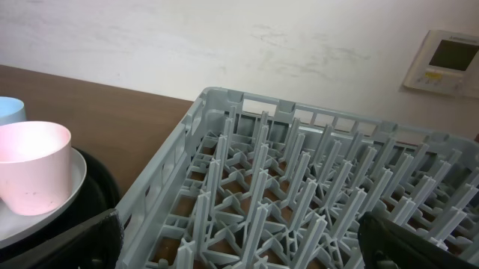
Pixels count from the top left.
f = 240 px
Q: When laying out callouts, which side of the pink cup at column 35, row 149, left or right, is nearer the gripper?
A: right
Q: To grab the pink cup at column 35, row 149, should the operator jog the gripper to the left or right, as seen in the camera image?
A: left
